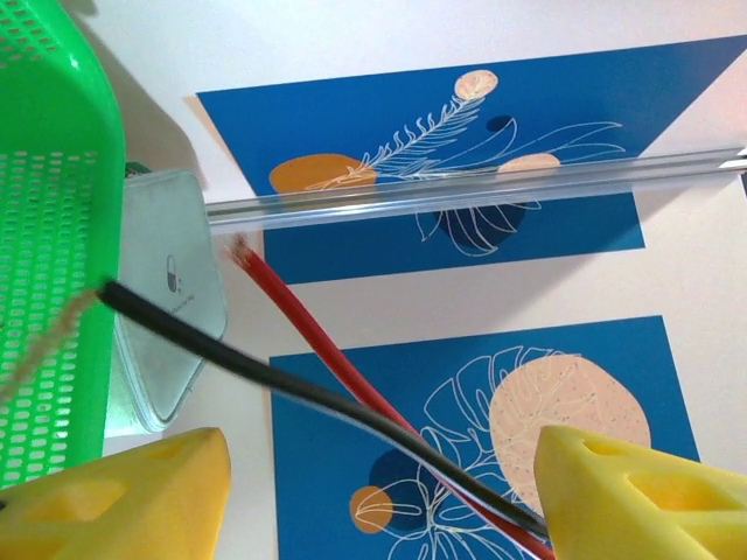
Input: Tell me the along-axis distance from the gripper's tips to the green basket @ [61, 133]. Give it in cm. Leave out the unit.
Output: 29.6
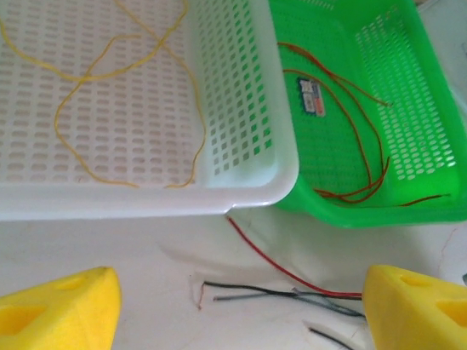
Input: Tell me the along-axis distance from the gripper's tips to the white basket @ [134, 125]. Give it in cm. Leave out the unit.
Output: 22.8
